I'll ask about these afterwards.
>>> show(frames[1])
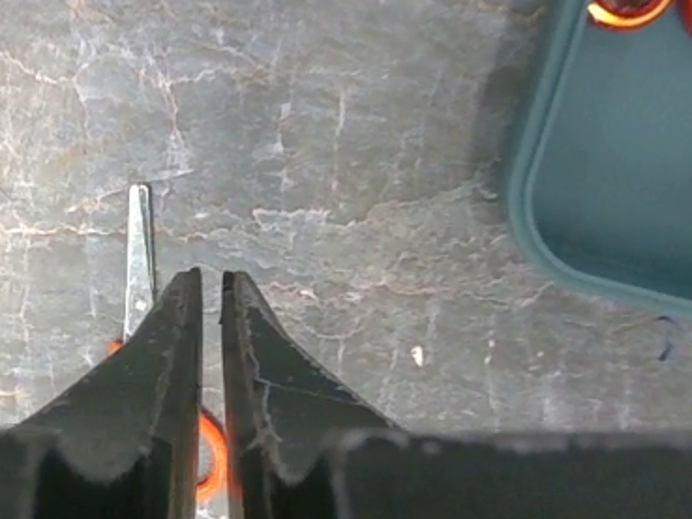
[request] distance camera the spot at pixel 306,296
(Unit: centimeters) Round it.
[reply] 23 cm
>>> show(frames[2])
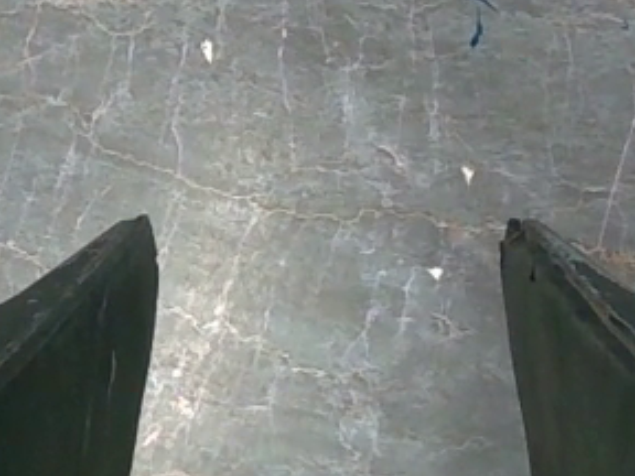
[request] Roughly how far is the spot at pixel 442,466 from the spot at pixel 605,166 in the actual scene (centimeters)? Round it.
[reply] 8 cm
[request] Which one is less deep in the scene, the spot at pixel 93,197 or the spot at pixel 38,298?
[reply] the spot at pixel 38,298
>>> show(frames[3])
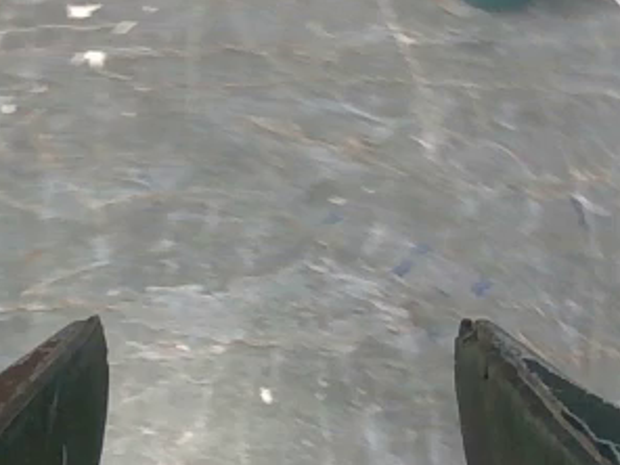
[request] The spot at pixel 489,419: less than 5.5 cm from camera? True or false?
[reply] false
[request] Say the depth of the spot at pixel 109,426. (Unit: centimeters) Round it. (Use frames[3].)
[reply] 32 cm
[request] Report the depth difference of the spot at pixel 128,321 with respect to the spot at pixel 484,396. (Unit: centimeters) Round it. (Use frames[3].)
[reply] 21 cm
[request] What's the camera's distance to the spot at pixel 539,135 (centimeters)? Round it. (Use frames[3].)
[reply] 33 cm
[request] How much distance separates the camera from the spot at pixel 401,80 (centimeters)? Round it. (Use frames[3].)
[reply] 34 cm
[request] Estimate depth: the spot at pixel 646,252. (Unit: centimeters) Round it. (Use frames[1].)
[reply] 23 cm
